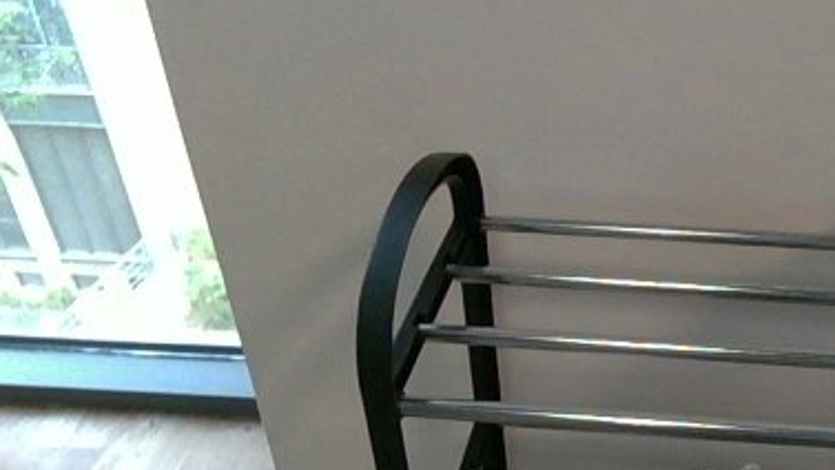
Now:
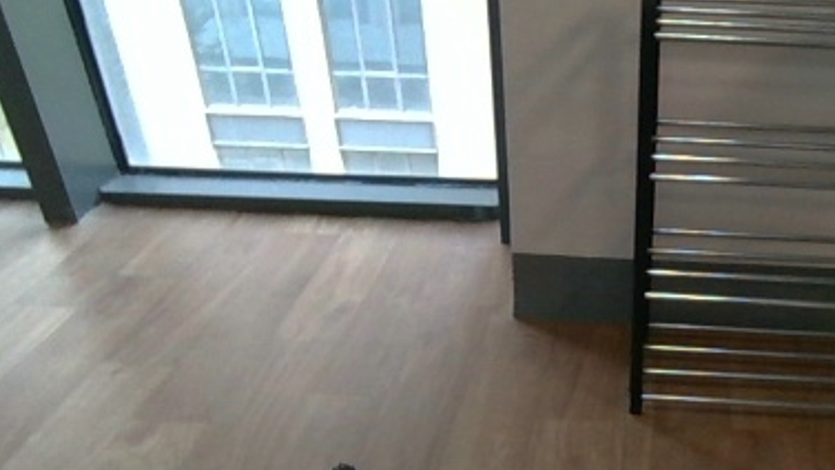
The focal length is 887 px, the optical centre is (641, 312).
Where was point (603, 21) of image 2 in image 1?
hidden
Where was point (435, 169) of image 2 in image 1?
hidden
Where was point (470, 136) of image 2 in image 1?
hidden
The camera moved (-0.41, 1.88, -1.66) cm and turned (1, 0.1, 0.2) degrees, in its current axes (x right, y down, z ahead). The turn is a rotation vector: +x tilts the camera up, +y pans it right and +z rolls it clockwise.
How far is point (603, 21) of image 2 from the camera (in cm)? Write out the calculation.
In image 1: hidden, so can't triangulate
Estimated depth ≈ 113.3 cm
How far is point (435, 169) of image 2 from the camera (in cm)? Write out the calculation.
In image 1: hidden, so can't triangulate
Estimated depth ≈ 188.2 cm
